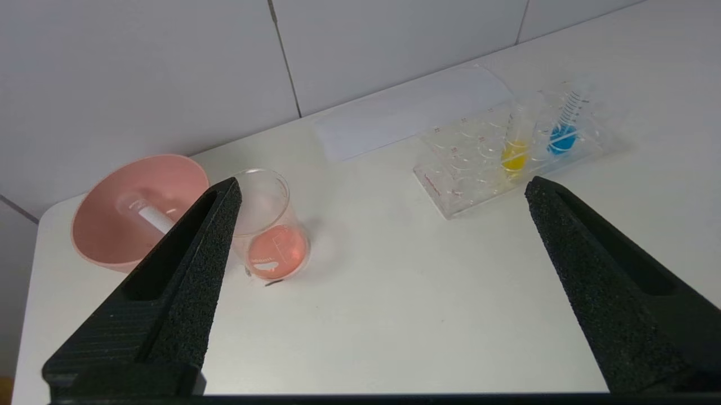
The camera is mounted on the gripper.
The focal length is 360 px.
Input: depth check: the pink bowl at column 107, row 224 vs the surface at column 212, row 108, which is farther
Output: The surface at column 212, row 108.
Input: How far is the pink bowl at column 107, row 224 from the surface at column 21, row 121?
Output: 15.1 centimeters.
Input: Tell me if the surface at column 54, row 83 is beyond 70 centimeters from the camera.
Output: No.
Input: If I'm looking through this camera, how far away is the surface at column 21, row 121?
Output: 41.3 centimeters.
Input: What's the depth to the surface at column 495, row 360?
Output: 34.4 centimeters.
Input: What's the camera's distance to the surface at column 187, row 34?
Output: 41.8 centimeters.
